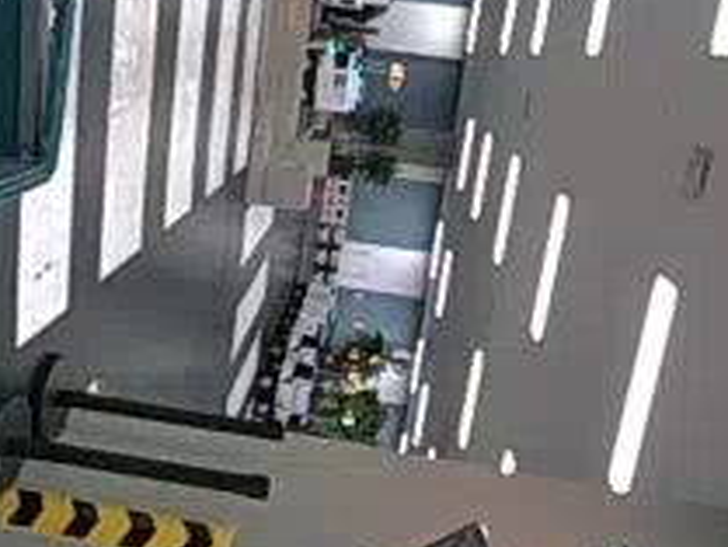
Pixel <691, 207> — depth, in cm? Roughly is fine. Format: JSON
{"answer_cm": 403}
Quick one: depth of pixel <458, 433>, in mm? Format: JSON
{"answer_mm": 9631}
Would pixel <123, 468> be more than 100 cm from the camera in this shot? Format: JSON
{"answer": true}
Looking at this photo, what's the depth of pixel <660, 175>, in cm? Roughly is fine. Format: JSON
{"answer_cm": 450}
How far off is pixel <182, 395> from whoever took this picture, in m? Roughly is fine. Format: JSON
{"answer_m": 5.22}
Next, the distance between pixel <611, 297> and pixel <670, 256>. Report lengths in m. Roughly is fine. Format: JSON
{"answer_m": 0.85}
